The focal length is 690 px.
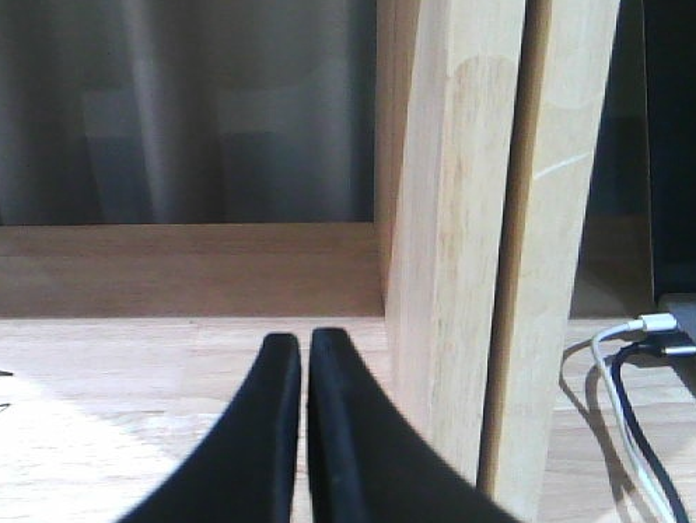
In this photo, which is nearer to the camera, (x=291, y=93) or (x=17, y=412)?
(x=17, y=412)

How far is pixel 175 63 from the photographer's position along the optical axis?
54.8cm

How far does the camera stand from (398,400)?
335mm

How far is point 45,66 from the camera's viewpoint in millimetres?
543

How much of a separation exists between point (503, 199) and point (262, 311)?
26.7cm

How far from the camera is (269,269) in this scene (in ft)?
1.592

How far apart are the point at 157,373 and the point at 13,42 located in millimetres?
321

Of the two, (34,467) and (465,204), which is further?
(34,467)

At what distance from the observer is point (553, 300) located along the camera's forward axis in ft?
0.708

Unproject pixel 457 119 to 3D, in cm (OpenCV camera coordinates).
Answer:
(2.9, -3.7, 18.3)

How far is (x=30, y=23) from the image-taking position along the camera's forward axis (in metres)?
0.524

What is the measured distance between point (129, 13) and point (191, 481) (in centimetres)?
52.2

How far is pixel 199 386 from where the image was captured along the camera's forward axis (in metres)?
0.377

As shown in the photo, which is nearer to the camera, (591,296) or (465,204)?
(465,204)

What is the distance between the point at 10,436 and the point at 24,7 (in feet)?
1.134

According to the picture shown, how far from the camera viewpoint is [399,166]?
311mm

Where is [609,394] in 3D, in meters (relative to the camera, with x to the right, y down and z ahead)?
(0.126, 0.064, 0.354)
